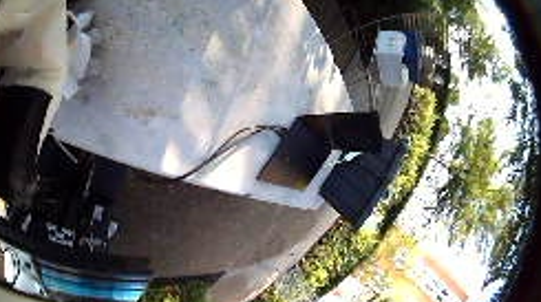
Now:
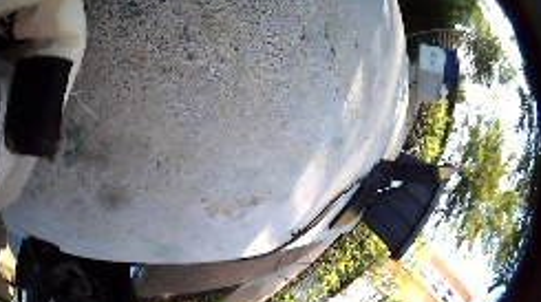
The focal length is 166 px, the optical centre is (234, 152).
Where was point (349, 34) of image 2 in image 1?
[198, 18]
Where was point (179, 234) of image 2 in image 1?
[112, 126]
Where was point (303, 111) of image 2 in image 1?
[168, 60]
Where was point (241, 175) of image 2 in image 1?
[139, 92]
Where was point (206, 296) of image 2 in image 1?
[188, 282]
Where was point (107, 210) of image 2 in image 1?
[82, 104]
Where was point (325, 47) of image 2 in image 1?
[176, 29]
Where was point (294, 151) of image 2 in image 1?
[169, 82]
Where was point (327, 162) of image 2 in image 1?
[207, 96]
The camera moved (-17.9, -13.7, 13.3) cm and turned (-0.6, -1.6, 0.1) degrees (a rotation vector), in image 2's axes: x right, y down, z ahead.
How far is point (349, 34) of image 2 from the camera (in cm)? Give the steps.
Same point in image 1: (198, 18)
Lens distortion: too large to triangulate
Estimated depth ≈ 12.2 cm
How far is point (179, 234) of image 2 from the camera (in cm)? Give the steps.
Same point in image 1: (112, 126)
Lens distortion: too large to triangulate
Estimated depth ≈ 15.2 cm
